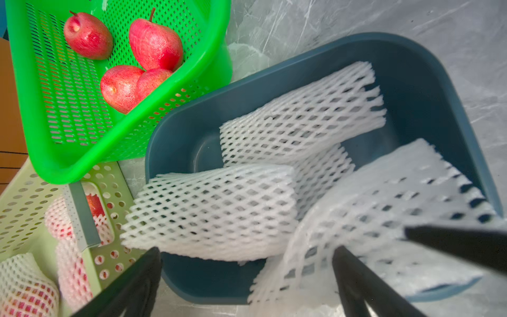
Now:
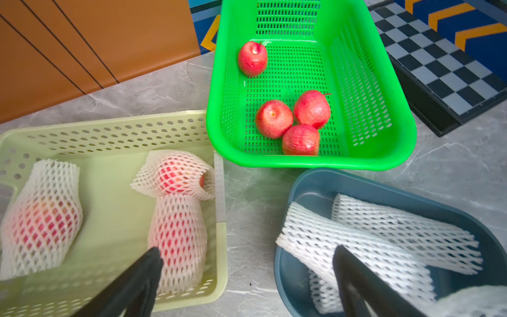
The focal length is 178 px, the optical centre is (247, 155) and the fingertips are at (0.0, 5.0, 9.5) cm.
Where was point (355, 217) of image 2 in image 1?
[236, 144]
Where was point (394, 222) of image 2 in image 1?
[271, 120]
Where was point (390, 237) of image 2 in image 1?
[273, 144]
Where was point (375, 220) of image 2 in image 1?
[253, 132]
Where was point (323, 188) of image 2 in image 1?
[210, 128]
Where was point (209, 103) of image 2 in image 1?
[27, 135]
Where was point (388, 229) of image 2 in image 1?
[267, 136]
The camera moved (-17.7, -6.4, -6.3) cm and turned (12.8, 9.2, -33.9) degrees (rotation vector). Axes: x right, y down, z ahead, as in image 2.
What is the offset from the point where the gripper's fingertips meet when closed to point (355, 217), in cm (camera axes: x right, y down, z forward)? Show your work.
Same point in image 1: (236, 144)
Lens distortion: small
Without the rotation = (236, 144) rotated by (-12.8, -9.2, 33.9) degrees = (205, 169)
Parallax in x = 205 - 355 = -150 px
Pixels from centre = 205 - 247 = -42 px
Depth = (focal length * move right - pixels from centre * move ahead) / parallax = (178 * (-17.7) - (-42) * (-6.3)) / (-150) = (-3150.6 - 264.6) / (-150) = -3415.2 / (-150) = 22.8 cm
Right of the camera ~ 13.9 cm
Down from the camera ~ 7.4 cm
Offset = (right, down, depth) - fingertips = (13.9, 7.4, 22.8) - (0.0, 5.0, 9.5) = (13.9, 2.4, 13.3) cm
Is that point where the fingertips would close? no
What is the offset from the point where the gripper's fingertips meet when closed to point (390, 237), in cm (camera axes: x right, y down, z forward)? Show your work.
Same point in image 1: (273, 144)
Lens distortion: small
Without the rotation = (273, 144) rotated by (-12.8, -9.2, 33.9) degrees = (236, 190)
Parallax in x = 236 - 390 = -154 px
Pixels from centre = 236 - 247 = -11 px
Depth = (focal length * move right - pixels from centre * move ahead) / parallax = (178 * (-17.7) - (-11) * (-6.3)) / (-154) = (-3150.6 - 69.3) / (-154) = -3219.9 / (-154) = 20.9 cm
Right of the camera ~ 16.9 cm
Down from the camera ~ 9.0 cm
Offset = (right, down, depth) - fingertips = (16.9, 9.0, 20.9) - (0.0, 5.0, 9.5) = (16.9, 4.0, 11.4) cm
Is that point where the fingertips would close? no
